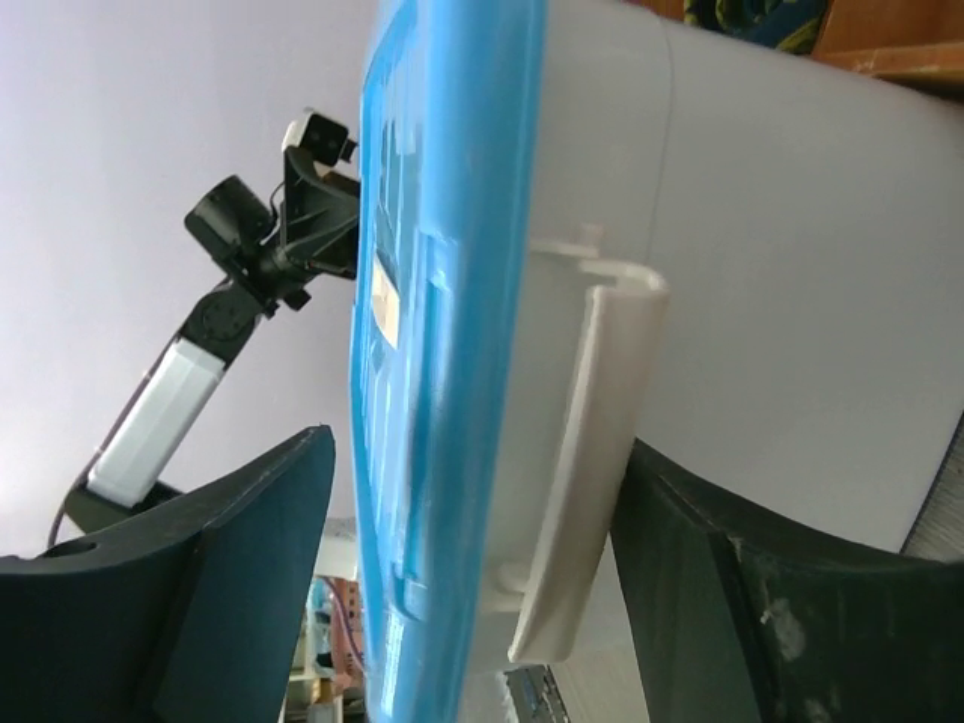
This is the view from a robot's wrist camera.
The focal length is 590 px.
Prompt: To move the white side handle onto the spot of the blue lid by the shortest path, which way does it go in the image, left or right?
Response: left

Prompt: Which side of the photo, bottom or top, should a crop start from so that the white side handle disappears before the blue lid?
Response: bottom

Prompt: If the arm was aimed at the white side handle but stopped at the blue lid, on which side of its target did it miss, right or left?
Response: left

